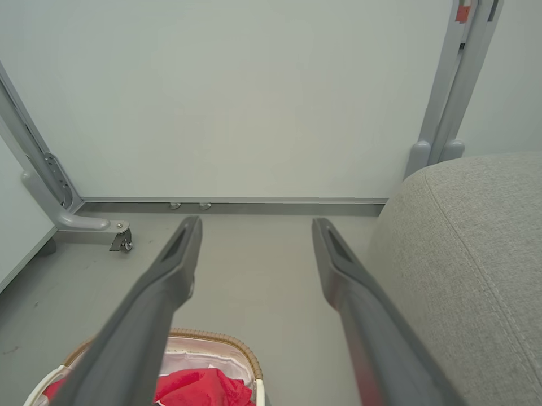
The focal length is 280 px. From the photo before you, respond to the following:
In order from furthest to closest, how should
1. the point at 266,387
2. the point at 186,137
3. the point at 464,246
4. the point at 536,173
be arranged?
the point at 186,137
the point at 266,387
the point at 536,173
the point at 464,246

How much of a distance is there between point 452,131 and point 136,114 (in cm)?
70.8

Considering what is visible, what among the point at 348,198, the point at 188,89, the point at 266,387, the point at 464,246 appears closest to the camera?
the point at 464,246

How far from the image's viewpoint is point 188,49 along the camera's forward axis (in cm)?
53.8

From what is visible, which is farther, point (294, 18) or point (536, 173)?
point (294, 18)

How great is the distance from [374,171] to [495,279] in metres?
0.47

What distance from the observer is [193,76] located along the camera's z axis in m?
0.57

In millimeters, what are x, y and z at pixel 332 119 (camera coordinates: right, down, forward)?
(135, -182, 615)

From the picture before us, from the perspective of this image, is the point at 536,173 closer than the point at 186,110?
Yes

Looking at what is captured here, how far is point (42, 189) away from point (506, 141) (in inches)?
42.51

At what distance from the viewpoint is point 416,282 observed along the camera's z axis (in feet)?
1.01

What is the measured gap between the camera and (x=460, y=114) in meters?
0.59

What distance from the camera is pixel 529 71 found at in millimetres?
528

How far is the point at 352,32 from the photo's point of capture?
513mm

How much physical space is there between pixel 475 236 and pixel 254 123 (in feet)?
1.55

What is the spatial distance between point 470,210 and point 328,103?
37.5cm

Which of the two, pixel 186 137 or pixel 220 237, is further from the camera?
pixel 220 237

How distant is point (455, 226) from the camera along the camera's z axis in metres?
0.30

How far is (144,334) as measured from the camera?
0.06 m

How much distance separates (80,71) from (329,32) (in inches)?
21.22

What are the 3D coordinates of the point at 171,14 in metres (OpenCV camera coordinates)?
(-0.187, -0.359, 0.502)

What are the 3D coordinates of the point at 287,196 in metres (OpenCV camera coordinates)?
(0.045, -0.017, 0.752)

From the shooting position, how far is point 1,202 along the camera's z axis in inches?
21.84
